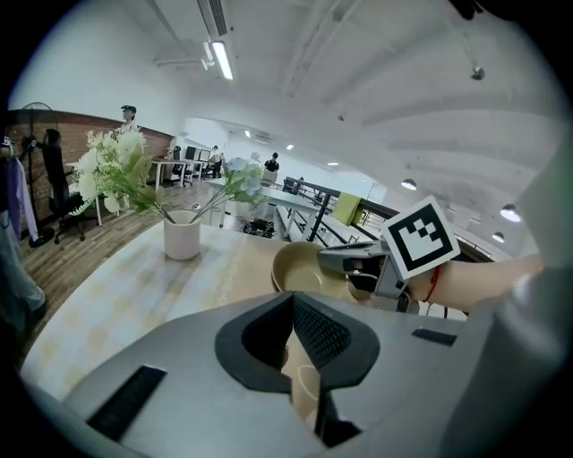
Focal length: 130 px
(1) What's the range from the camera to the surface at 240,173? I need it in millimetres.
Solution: 273 millimetres
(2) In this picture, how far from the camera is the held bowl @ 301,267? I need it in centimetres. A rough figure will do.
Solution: 23 centimetres
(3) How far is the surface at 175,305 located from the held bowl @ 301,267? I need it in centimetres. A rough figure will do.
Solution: 22 centimetres
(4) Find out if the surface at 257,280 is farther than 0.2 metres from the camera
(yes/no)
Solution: yes
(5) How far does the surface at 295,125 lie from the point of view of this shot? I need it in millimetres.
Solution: 3221 millimetres
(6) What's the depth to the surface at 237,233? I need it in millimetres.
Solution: 455 millimetres
